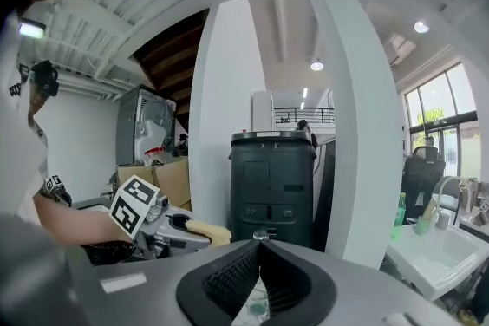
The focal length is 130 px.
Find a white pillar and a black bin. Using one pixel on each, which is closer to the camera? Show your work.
White pillar: at (360, 135), depth ≈ 37.6 cm
Black bin: at (273, 185), depth ≈ 77.0 cm
Comparison: 37.6 < 77.0
Closer to the camera: white pillar
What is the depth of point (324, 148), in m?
1.041
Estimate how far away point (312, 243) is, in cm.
87.2
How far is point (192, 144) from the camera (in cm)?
74.8
